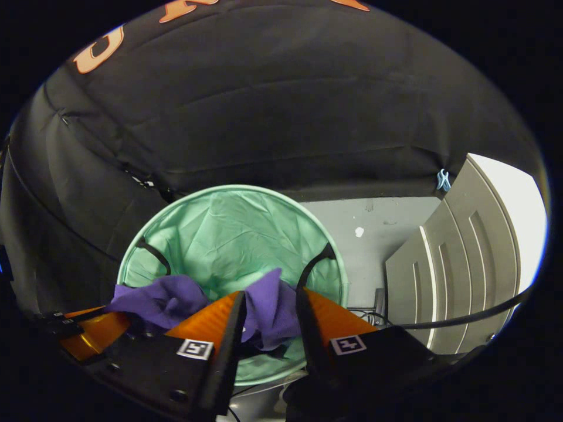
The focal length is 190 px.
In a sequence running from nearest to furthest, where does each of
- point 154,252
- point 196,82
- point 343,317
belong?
point 343,317 < point 154,252 < point 196,82

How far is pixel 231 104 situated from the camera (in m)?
0.500

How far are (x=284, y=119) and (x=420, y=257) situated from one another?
2.040 feet

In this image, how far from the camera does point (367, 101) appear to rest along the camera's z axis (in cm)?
48.5

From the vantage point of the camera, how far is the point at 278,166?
76.5cm

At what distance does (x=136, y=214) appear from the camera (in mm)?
710

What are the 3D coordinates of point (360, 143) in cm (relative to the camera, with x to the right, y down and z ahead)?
(31.8, -29.9, 65.3)

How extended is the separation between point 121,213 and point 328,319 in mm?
942

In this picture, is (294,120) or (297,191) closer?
(294,120)

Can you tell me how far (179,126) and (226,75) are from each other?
0.911ft

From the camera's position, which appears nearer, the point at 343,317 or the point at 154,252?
the point at 343,317

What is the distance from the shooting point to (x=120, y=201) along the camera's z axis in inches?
24.83

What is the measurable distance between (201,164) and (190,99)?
337 millimetres

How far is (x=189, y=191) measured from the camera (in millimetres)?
891

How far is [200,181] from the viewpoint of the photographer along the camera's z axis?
2.707 feet

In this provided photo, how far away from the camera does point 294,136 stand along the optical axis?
63.5cm

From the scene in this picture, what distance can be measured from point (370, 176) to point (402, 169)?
0.172 metres

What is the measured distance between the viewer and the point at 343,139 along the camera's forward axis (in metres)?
0.640

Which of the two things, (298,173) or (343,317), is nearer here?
(343,317)

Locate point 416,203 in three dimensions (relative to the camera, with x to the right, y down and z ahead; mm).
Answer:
(743, -54, 834)

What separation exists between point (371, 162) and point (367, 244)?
0.414 meters

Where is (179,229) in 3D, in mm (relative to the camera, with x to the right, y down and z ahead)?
(-224, 46, 369)

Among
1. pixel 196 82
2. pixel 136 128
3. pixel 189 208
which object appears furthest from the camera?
pixel 136 128
